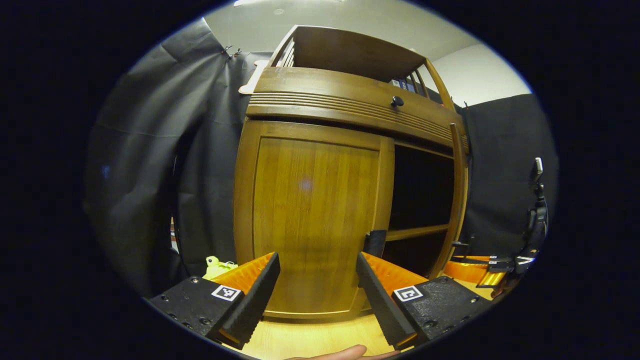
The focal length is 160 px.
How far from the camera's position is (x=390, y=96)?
0.894 feet

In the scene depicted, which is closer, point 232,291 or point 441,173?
point 232,291

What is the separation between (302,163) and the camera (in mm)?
247

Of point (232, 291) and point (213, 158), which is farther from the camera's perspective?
point (213, 158)

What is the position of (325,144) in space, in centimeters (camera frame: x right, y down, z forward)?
(1.0, -7.0, 25.3)

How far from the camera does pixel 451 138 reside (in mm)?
291

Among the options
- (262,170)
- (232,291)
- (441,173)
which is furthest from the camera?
(441,173)

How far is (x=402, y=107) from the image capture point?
0.27 metres

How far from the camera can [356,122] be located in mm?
255

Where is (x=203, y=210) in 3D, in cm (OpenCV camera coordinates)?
(-46.0, 12.4, 50.4)

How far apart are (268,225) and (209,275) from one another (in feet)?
0.96

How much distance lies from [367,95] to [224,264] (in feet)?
1.88

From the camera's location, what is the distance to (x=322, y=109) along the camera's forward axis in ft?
0.82

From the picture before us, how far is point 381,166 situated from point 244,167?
0.751 feet

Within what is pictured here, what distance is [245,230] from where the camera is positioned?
22.5 cm

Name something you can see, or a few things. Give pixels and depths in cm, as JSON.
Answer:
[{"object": "shoe cabinet", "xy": [320, 199], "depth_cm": 25.0}]

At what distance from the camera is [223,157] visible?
0.53 metres

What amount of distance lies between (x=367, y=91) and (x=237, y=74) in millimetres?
768
